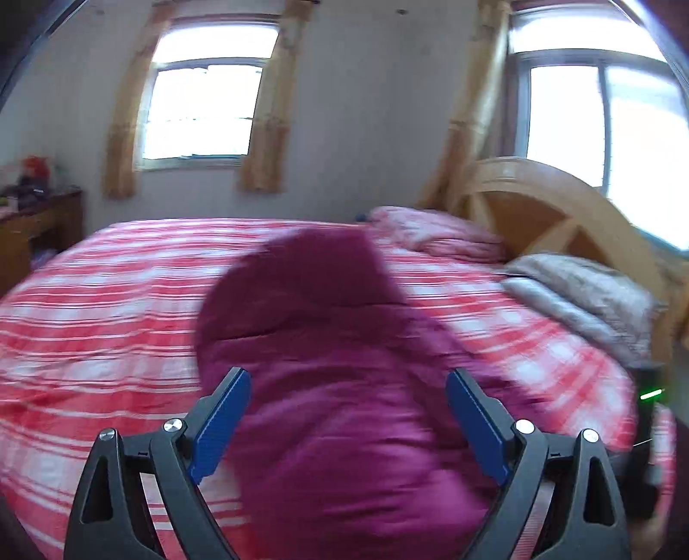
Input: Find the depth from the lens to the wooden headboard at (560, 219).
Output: Around 82 centimeters
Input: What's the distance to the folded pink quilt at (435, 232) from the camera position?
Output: Around 102 centimeters
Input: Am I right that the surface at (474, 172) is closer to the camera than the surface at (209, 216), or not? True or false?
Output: True
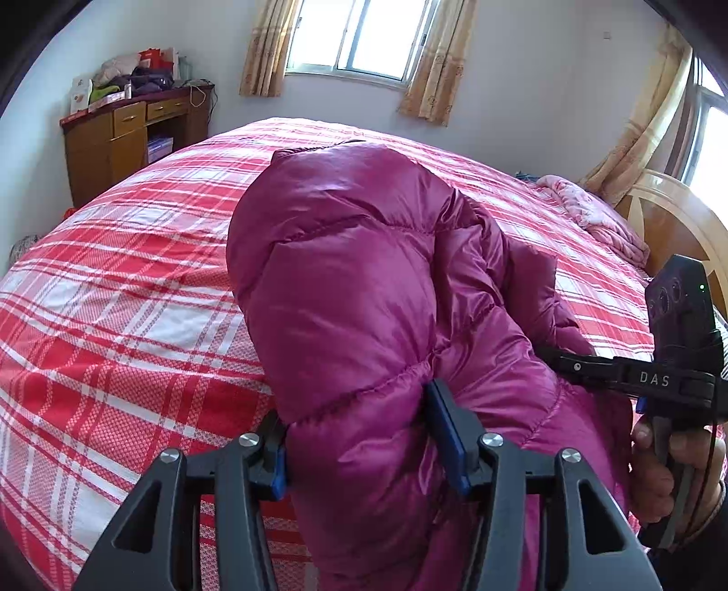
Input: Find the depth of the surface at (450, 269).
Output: Around 13 centimeters
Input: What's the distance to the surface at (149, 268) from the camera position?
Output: Around 20 centimeters
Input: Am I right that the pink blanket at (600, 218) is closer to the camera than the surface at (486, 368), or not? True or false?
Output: False
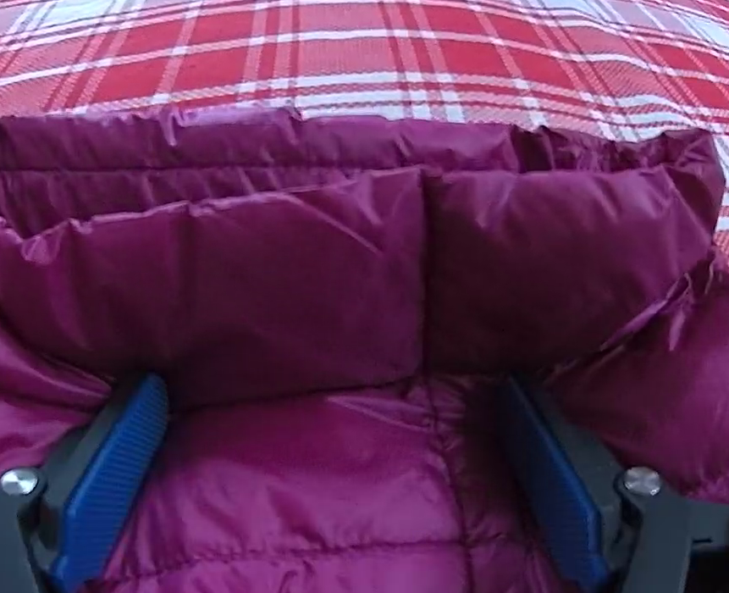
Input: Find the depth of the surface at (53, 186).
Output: Around 12 centimeters
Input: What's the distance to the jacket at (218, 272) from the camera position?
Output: Around 10 centimeters
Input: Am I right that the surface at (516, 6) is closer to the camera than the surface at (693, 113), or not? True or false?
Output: False
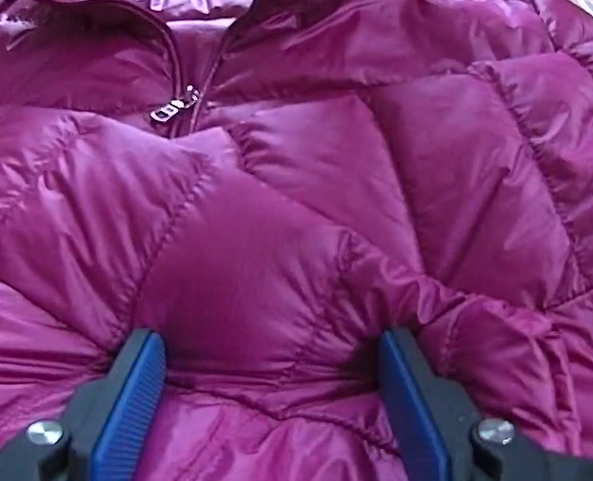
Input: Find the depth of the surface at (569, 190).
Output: Around 13 centimeters
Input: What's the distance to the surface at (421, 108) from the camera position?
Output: Around 15 centimeters
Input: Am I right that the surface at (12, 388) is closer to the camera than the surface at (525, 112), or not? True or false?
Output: True
